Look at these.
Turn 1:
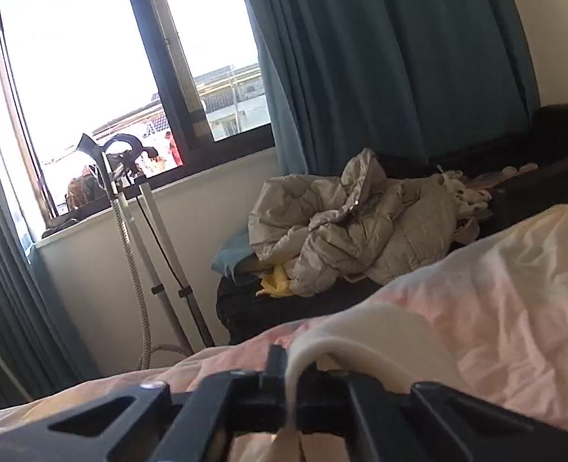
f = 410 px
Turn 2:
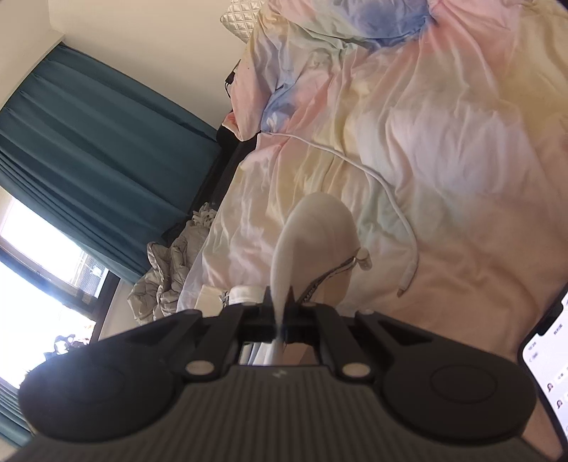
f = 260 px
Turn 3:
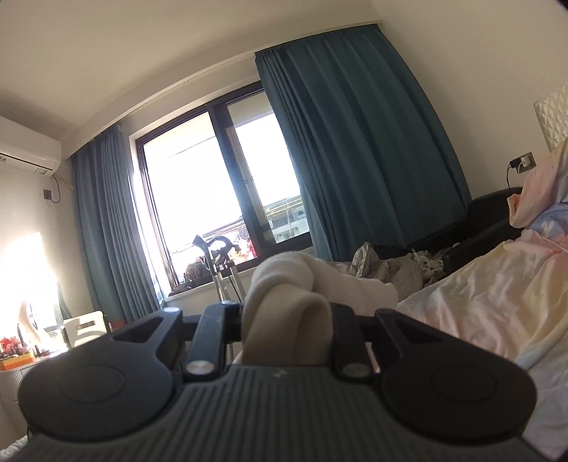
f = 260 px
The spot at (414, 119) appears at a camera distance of 5.4 ft.
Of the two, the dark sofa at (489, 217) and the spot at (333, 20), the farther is the spot at (333, 20).
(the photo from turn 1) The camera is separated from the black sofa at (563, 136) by 4.5 ft.
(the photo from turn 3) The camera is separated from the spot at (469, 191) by 5.2 ft.
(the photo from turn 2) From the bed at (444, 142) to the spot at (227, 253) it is 1.7 ft.
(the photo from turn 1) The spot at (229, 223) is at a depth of 5.6 ft.
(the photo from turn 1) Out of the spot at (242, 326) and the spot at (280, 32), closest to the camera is the spot at (242, 326).
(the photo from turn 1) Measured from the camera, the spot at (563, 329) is 1.4 ft away.
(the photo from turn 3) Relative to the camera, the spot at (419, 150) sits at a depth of 5.4 ft.
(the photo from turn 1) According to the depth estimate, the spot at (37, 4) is 5.3 ft from the camera.
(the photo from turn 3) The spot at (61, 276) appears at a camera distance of 5.0 ft.
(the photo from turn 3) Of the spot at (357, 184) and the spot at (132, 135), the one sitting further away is the spot at (132, 135).
